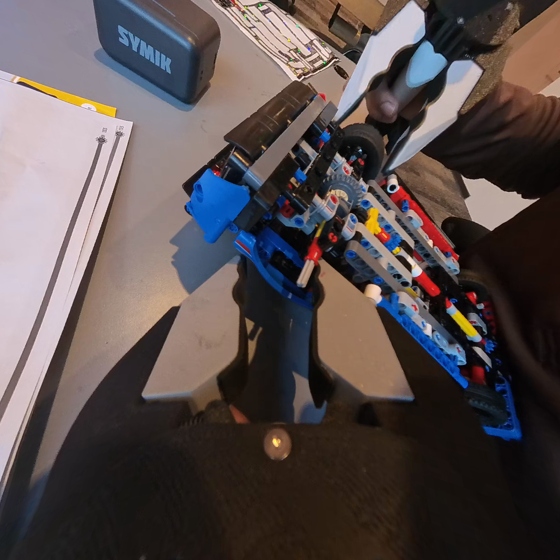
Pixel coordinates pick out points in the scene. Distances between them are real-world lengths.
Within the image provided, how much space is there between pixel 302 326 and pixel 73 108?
0.719ft

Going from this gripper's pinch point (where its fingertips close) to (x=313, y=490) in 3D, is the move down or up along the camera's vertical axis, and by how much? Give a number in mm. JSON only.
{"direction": "down", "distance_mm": 54}

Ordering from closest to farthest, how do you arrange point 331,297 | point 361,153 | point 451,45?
point 331,297, point 361,153, point 451,45

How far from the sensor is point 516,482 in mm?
173

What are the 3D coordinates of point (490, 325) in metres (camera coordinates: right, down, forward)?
(0.190, 0.041, 0.212)

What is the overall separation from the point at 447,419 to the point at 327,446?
3.2 centimetres

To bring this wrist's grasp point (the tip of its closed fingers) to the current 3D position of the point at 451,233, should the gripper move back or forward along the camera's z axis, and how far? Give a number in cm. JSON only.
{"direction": "forward", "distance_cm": 22.9}

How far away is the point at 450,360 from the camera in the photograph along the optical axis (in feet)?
0.476

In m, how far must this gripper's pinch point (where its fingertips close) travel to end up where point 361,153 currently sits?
0.093

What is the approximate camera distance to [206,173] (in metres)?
0.099

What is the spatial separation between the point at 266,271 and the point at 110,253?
0.094m

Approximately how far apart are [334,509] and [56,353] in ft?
0.441

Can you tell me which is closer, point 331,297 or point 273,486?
point 273,486

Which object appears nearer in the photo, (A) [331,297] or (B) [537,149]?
(A) [331,297]

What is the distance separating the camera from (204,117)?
0.705 feet

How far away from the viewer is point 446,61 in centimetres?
19.2

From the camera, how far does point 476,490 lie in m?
0.047

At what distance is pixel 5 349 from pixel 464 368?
0.850 ft

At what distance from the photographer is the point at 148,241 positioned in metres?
0.150

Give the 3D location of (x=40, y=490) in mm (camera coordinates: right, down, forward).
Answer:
(-95, 83, 93)

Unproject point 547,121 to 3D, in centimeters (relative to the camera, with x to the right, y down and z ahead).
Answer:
(32.8, -19.4, 28.8)

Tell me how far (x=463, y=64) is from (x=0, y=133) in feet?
1.009

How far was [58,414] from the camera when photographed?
103mm

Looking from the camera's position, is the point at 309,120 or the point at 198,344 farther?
the point at 309,120

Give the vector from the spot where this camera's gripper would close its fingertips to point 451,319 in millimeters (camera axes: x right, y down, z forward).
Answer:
(128, 44, 23)

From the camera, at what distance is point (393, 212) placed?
0.537ft

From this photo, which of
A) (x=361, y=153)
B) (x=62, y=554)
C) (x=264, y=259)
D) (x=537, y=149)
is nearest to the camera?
(x=62, y=554)
